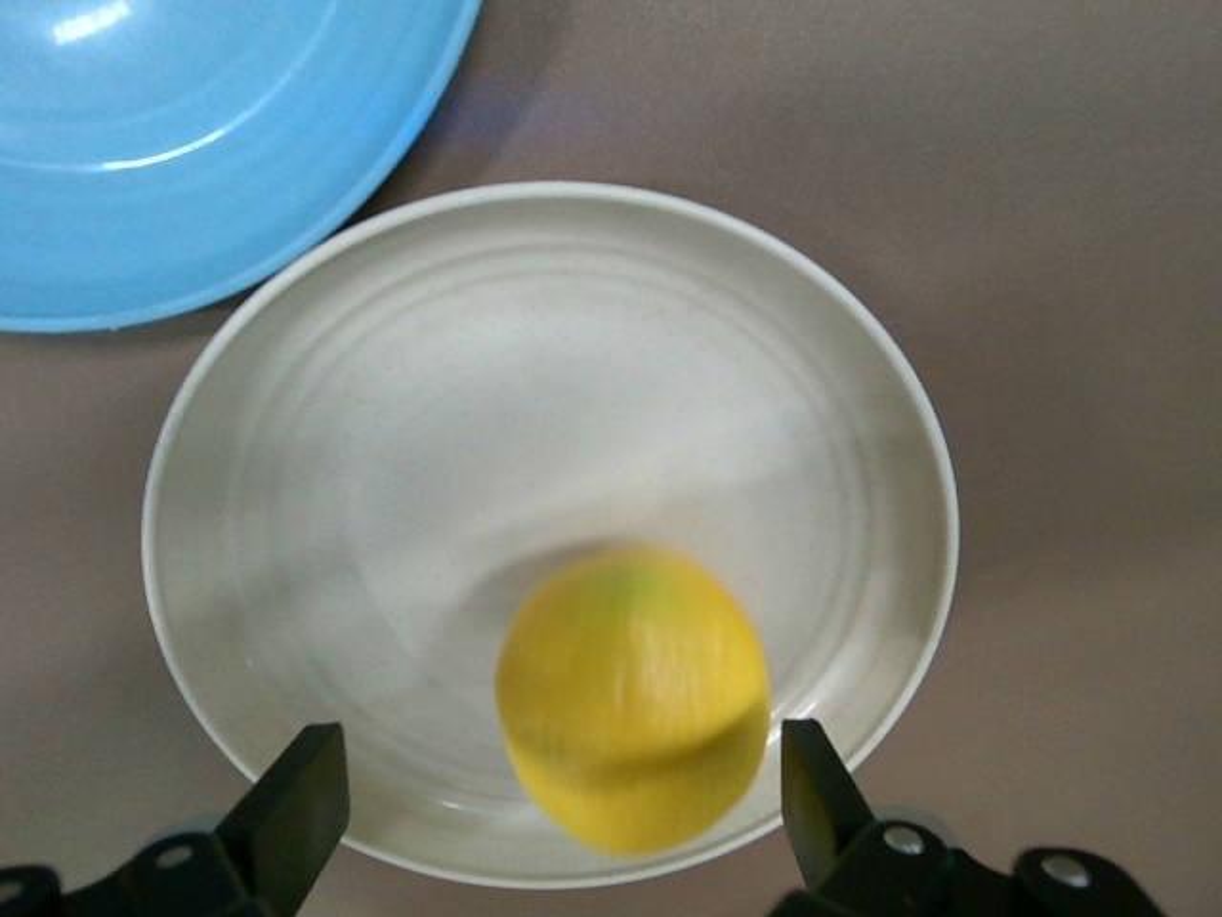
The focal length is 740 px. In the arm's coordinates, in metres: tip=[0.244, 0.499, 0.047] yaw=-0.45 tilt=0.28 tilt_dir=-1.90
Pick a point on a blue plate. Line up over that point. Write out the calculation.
Blue plate: at (188, 142)
Where the gripper would land: (568, 687)
Gap right in the image ≈ -0.080 m
Gap up in the image ≈ 0.122 m
Image right, in the arm's axes = (cos(yaw), sin(yaw)) = (cos(-0.45), sin(-0.45)) = (0.900, -0.435)
Image up, in the arm's axes = (-sin(yaw), cos(yaw)) = (0.435, 0.900)
Move = gap right · image right + gap up · image up = -0.080 · (0.900, -0.435) + 0.122 · (0.435, 0.900) = (-0.019, 0.145) m
New position = tip + move = (0.244, 0.499) + (-0.019, 0.145) = (0.225, 0.644) m
Distance to move = √((-0.019)² + 0.145²) = 0.146 m
Already lined up (within 0.02 m)? 0.146 ≥ 0.02, so no
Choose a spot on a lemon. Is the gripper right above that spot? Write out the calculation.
Lemon: at (631, 667)
Where the gripper would land: (568, 687)
Gap right in the image ≈ 0.015 m
Gap up in the image ≈ 0.005 m
Image right, in the arm's axes = (cos(yaw), sin(yaw)) = (cos(-0.45), sin(-0.45)) = (0.900, -0.435)
Image up, in the arm's axes = (-sin(yaw), cos(yaw)) = (0.435, 0.900)
Move = gap right · image right + gap up · image up = 0.015 · (0.900, -0.435) + 0.005 · (0.435, 0.900) = (0.016, -0.002) m
New position = tip + move = (0.244, 0.499) + (0.016, -0.002) = (0.260, 0.497) m
Distance to move = √(0.016² + (-0.002)²) = 0.016 m
Lined up (within 0.02 m)? 0.016 < 0.02, so yes
